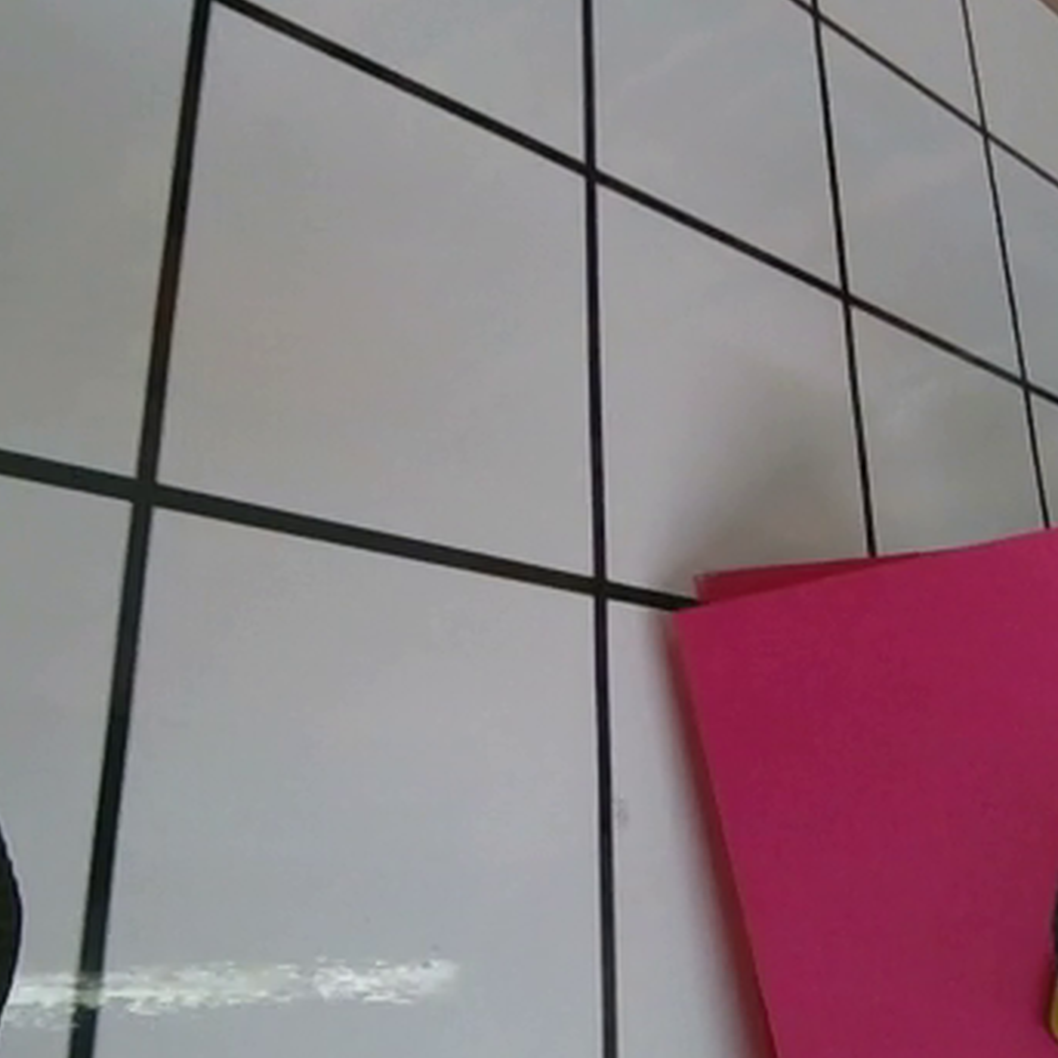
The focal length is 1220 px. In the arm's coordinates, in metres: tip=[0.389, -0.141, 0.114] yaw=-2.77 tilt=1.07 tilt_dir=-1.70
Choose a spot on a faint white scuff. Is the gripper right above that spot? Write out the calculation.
Faint white scuff: at (232, 985)
Spot straight below the gripper: (28, 904)
Gap right in the image ≈ 0.031 m
Gap up in the image ≈ -0.010 m
Image right, in the arm's axes = (cos(yaw), sin(yaw)) = (cos(-2.77), sin(-2.77)) = (-0.932, -0.363)
Image up, in the arm's axes = (-sin(yaw), cos(yaw)) = (0.363, -0.932)
Move = gap right · image right + gap up · image up = 0.031 · (-0.932, -0.363) + (-0.010) · (0.363, -0.932) = (-0.033, -0.002) m
New position = tip + move = (0.389, -0.141) + (-0.033, -0.002) = (0.356, -0.143) m
Distance to move = √((-0.033)² + (-0.002)²) = 0.033 m
Lined up (within 0.02 m)? 0.033 ≥ 0.02, so no
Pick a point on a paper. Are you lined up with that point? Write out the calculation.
Paper: at (911, 818)
Spot straight below the gripper: (28, 904)
Gap right in the image ≈ 0.166 m
Gap up in the image ≈ 0.020 m
Image right, in the arm's axes = (cos(yaw), sin(yaw)) = (cos(-2.77), sin(-2.77)) = (-0.932, -0.363)
Image up, in the arm's axes = (-sin(yaw), cos(yaw)) = (0.363, -0.932)
Move = gap right · image right + gap up · image up = 0.166 · (-0.932, -0.363) + 0.020 · (0.363, -0.932) = (-0.147, -0.079) m
New position = tip + move = (0.389, -0.141) + (-0.147, -0.079) = (0.242, -0.220) m
Distance to move = √((-0.147)² + (-0.079)²) = 0.167 m
Lined up (within 0.02 m)? 0.167 ≥ 0.02, so no
